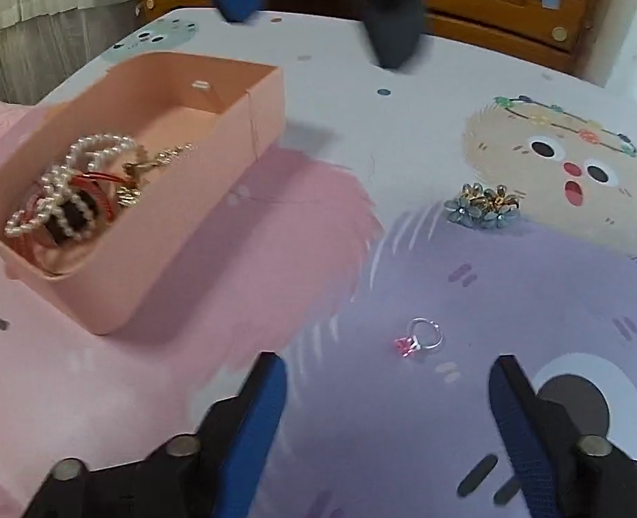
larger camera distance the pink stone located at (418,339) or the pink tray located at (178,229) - the pink tray
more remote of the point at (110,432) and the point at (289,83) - the point at (289,83)
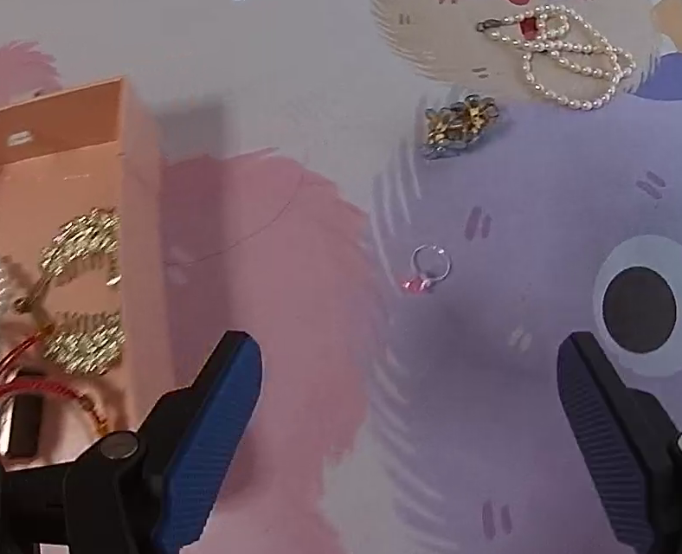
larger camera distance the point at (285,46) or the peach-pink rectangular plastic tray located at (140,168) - the point at (285,46)
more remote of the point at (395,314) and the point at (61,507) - the point at (395,314)
